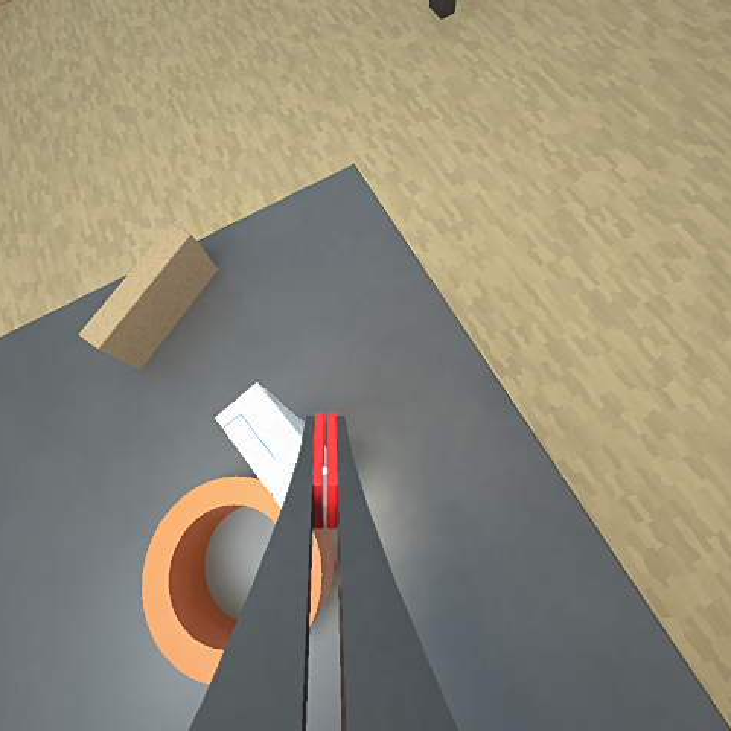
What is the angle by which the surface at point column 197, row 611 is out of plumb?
0°.
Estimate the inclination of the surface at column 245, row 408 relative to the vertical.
90°.
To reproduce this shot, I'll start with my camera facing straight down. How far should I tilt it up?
19°.
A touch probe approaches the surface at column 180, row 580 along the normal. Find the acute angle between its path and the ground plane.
0°.
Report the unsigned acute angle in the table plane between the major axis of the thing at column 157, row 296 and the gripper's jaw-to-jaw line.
57°.
